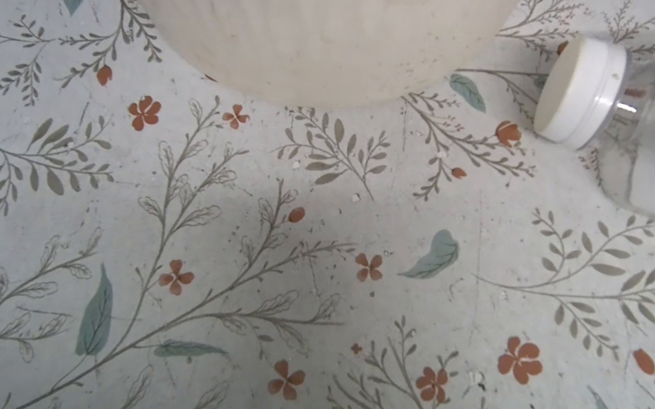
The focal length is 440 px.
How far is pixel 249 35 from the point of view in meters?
0.162

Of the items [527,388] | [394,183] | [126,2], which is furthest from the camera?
[126,2]

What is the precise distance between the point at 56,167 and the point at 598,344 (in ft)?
0.811

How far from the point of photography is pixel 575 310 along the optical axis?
18.1cm

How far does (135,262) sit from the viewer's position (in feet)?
0.626

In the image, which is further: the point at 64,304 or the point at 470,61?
the point at 470,61

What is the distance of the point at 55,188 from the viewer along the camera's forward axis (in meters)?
0.202

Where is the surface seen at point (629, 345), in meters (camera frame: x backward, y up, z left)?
(-0.177, -0.052, -0.120)

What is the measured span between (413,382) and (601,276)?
89 mm

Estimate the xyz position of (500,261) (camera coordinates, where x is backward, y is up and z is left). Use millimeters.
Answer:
(-187, -22, -73)

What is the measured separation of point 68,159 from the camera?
0.677 ft

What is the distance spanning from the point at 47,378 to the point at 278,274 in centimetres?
10.2

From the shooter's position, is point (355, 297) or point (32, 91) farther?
point (32, 91)

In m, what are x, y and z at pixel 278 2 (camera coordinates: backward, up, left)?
(-0.141, 0.061, 0.016)

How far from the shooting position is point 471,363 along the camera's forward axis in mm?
176

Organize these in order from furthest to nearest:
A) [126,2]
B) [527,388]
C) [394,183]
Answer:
[126,2] > [394,183] > [527,388]

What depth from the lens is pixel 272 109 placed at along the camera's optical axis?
0.693 ft

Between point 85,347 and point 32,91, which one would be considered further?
point 32,91

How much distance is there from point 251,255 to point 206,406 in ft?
0.193

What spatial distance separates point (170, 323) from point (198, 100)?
0.325 feet

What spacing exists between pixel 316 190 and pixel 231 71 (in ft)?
0.205

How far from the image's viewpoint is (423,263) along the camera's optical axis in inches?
7.40

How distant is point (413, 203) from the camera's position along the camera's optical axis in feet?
0.643
